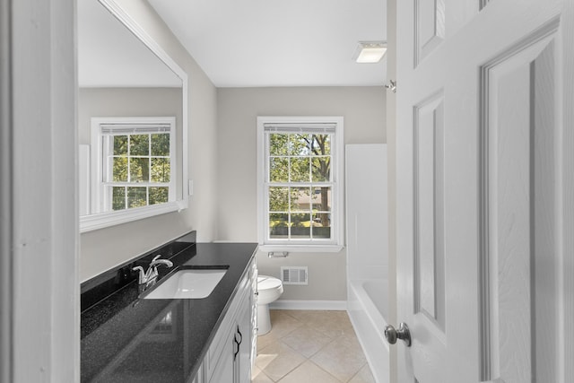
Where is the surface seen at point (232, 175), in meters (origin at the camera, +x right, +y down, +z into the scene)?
(-0.61, -0.18, 3.78)

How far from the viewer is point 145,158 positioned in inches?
76.4

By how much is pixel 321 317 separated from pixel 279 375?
115cm

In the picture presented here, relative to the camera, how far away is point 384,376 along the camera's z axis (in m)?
2.20

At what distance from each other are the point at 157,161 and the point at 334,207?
7.22 feet

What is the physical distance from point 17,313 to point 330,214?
362cm

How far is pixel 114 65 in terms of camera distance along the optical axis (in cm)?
163

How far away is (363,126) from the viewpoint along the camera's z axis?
374 cm

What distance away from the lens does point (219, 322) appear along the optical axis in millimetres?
1229

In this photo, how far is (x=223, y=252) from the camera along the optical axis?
246 centimetres

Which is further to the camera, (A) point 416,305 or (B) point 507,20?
(A) point 416,305

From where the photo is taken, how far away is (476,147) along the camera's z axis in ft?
2.02

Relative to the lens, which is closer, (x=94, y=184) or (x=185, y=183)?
(x=94, y=184)

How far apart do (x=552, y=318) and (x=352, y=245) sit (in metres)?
3.21

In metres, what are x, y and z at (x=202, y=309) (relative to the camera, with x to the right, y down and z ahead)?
(-0.33, 0.47, 1.32)

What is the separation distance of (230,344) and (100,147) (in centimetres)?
109

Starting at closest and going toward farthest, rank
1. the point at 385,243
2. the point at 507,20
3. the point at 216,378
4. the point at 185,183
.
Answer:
the point at 507,20
the point at 216,378
the point at 185,183
the point at 385,243

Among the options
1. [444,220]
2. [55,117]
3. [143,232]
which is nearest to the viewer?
[55,117]

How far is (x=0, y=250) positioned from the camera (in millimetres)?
274

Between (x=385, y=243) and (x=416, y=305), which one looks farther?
(x=385, y=243)

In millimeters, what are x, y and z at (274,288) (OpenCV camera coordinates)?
(-113, 901, 3121)

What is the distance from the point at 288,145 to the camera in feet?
12.6

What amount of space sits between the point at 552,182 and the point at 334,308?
3526mm
